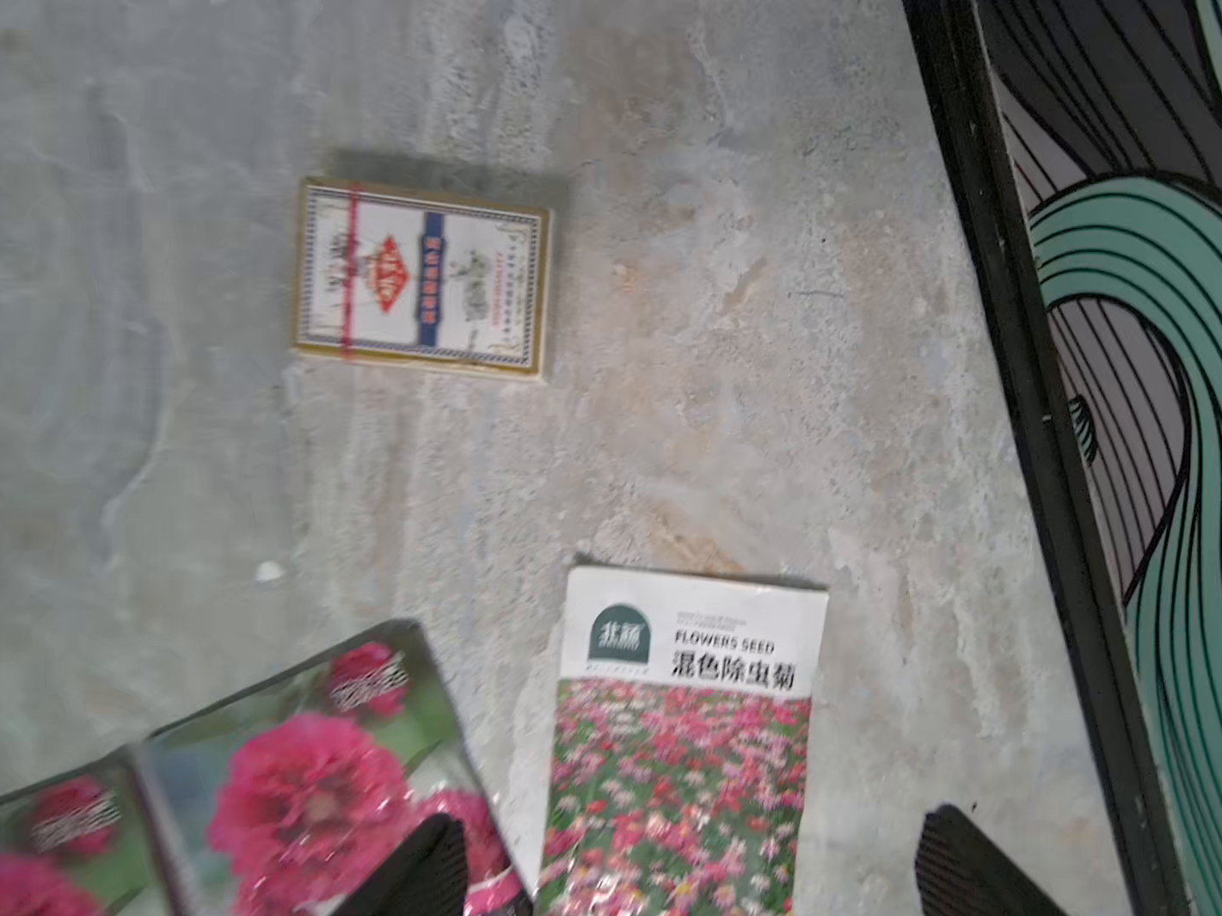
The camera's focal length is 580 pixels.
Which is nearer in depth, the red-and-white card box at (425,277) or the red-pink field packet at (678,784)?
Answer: the red-and-white card box
